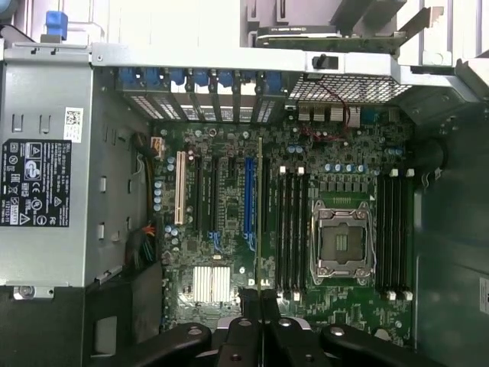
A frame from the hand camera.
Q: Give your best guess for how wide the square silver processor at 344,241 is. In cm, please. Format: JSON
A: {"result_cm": 7.1}
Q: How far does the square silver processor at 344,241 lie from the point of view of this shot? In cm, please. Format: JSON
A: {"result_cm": 36.8}
